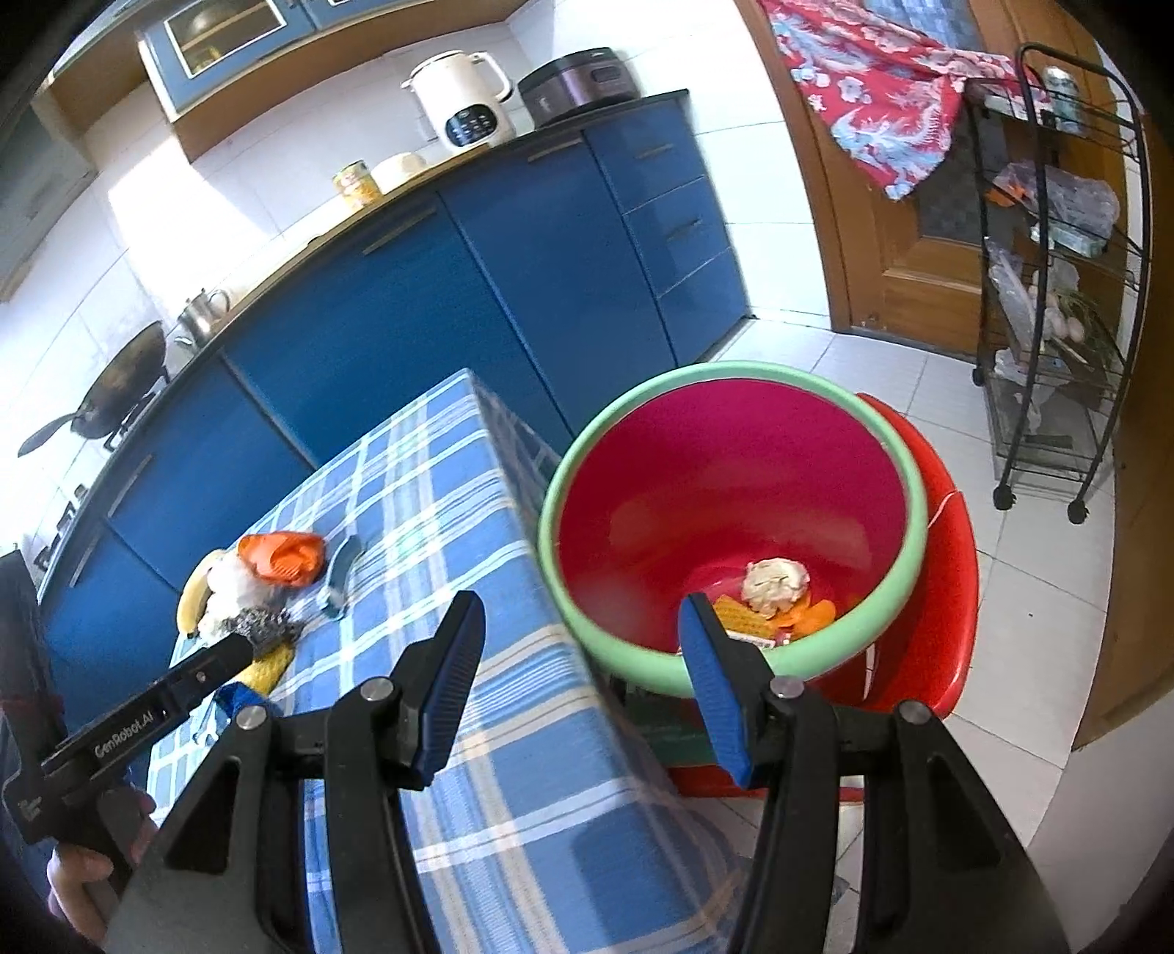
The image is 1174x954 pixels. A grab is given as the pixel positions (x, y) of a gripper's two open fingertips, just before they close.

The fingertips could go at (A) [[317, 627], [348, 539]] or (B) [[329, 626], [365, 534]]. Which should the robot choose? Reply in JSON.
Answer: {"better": "B", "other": "slips"}

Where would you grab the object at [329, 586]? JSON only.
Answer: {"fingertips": [[327, 626], [363, 535]]}

